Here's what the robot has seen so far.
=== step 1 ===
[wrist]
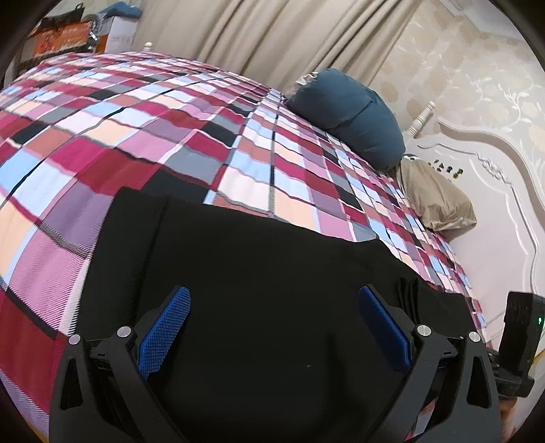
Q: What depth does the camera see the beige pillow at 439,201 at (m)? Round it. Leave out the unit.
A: 0.63
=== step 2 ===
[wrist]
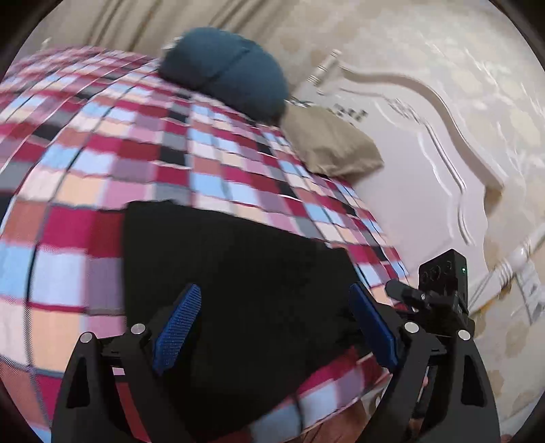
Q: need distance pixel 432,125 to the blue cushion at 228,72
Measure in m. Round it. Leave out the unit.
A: 0.81
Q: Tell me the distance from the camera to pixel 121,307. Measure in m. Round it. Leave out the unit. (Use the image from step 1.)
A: 0.09
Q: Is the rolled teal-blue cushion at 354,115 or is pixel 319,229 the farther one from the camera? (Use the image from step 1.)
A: rolled teal-blue cushion at 354,115
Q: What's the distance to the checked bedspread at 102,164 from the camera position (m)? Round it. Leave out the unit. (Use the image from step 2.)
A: 0.22
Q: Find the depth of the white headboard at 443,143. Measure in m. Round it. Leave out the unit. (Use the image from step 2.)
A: 0.55
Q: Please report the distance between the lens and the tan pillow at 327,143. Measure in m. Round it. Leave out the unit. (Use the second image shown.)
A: 0.69
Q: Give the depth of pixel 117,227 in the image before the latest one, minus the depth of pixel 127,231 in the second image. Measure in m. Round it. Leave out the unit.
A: -0.07
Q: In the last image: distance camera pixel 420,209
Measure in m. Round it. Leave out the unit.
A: 0.63
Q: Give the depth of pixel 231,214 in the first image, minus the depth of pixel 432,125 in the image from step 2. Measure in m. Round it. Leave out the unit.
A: -0.42
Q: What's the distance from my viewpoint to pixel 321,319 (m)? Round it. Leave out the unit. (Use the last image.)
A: 0.25
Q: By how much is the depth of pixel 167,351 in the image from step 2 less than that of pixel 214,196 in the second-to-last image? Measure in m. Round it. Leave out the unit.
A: 0.14
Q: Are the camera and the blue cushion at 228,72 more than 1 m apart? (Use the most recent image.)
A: no
